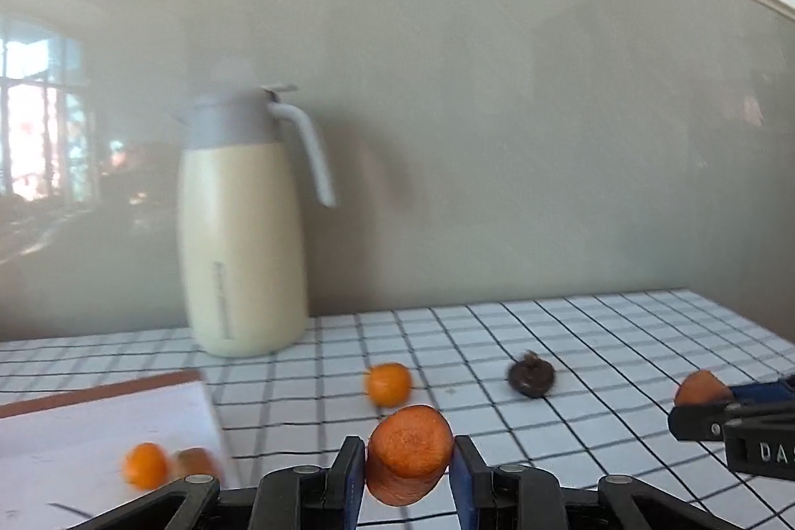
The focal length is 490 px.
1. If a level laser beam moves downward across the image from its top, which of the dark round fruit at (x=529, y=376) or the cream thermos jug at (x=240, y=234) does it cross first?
The cream thermos jug
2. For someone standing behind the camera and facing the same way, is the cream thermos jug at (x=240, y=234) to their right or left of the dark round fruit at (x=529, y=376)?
Left
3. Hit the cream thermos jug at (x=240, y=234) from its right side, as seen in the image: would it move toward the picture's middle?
No
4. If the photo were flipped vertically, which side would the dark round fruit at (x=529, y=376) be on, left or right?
Right
